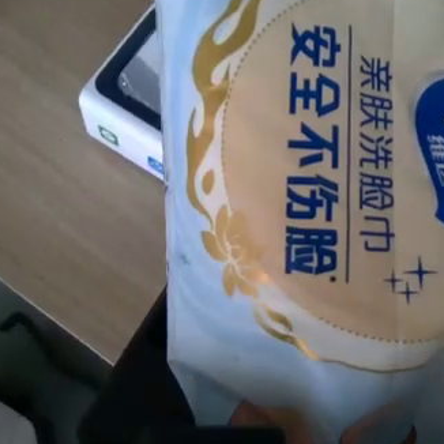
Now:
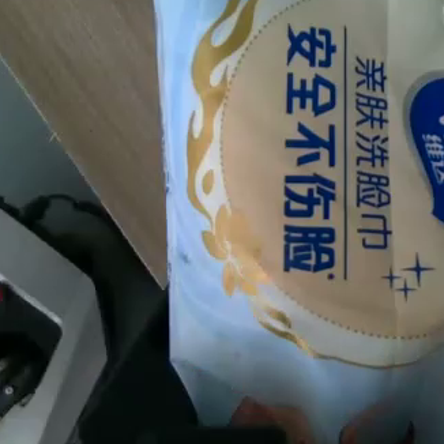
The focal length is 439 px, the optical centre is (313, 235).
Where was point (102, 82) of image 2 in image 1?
out of view
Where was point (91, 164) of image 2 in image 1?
out of view
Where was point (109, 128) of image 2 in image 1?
out of view
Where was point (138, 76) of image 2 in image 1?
out of view
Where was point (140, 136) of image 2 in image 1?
out of view
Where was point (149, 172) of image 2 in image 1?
out of view
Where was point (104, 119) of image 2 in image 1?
out of view
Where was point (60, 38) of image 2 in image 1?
out of view
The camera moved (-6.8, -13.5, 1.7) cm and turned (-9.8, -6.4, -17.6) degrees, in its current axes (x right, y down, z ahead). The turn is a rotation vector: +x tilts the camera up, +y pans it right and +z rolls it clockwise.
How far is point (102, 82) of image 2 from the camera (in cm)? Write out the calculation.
In image 1: out of view, so can't triangulate
Depth ≈ 33.0 cm
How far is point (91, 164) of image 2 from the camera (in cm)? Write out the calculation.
In image 1: out of view, so can't triangulate
Depth ≈ 32.7 cm
